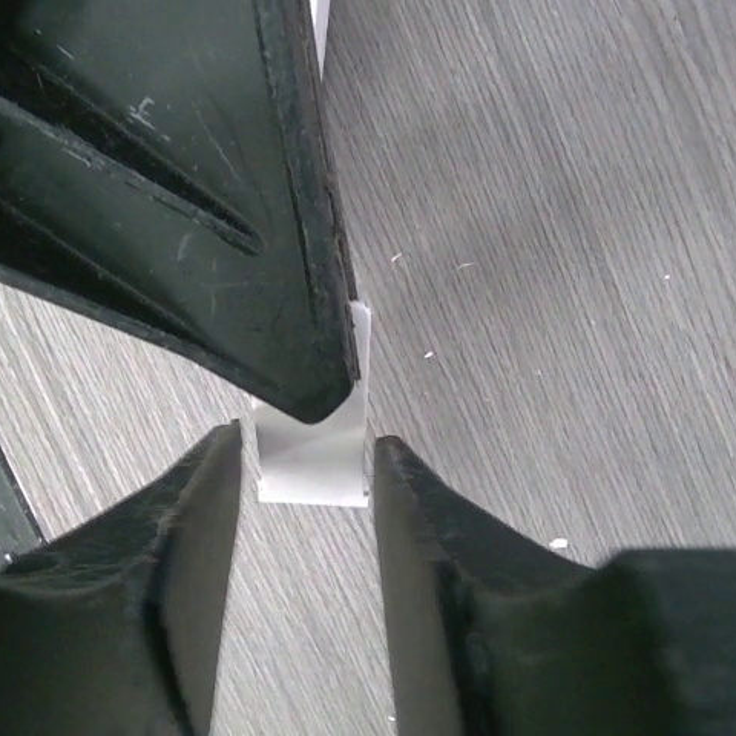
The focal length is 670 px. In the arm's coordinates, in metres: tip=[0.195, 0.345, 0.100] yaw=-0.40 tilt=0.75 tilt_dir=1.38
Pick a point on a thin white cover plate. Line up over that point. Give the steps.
Thin white cover plate: pixel (315, 474)
Where the gripper would land: (304, 445)
Offset right in the picture ≈ 0.003 m
Offset up in the picture ≈ -0.007 m
Picture right, in the arm's axes = (cos(yaw), sin(yaw)) = (cos(-0.40), sin(-0.40)) = (0.921, -0.389)
Picture up, in the arm's axes = (-sin(yaw), cos(yaw)) = (0.389, 0.921)
Move = offset right * picture right + offset up * picture up = 0.003 * (0.921, -0.389) + (-0.007) * (0.389, 0.921) = (0.000, -0.008) m
Target = tip + move = (0.195, 0.345) + (0.000, -0.008) = (0.195, 0.337) m
Distance to move = sqrt(0.000^2 + (-0.008)^2) = 0.008 m
Lined up before moving (within 0.02 m)? 0.008 < 0.02, so yes
